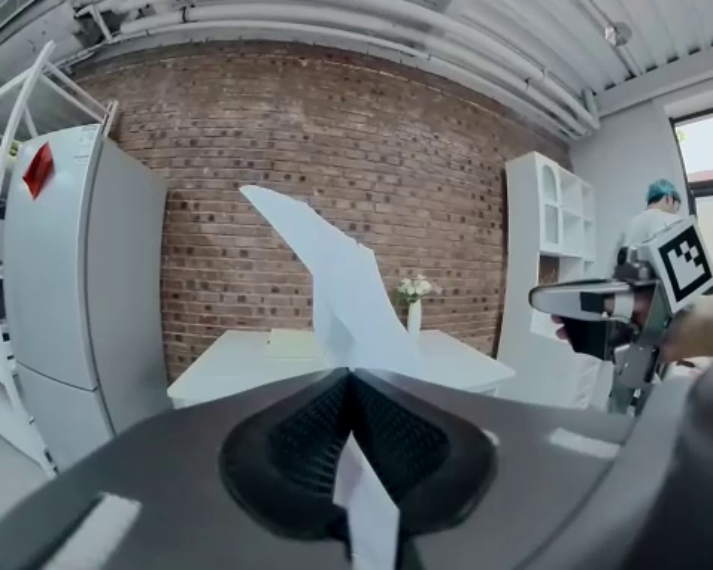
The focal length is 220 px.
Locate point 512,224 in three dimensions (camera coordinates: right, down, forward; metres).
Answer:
(1.124, -0.415, 1.390)

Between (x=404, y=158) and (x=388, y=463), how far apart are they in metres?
1.453

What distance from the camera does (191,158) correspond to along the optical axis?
36.90 inches

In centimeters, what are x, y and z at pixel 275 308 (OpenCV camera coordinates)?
(-42.9, 12.7, 115.3)

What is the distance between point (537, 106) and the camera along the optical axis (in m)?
1.322

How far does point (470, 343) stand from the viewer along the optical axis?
1.508m

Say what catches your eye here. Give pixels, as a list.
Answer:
- sheet (327,279)

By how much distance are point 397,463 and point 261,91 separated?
1584 millimetres

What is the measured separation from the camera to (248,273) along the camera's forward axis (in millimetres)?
1098

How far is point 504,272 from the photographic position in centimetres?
152.4

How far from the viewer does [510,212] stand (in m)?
1.393

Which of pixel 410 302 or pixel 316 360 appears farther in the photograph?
pixel 410 302

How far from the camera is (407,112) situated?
3.940 ft

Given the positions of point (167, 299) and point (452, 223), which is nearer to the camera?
point (167, 299)

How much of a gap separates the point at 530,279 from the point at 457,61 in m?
1.621

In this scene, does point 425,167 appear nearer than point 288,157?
No

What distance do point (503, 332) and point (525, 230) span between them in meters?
0.744

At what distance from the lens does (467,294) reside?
4.757 ft
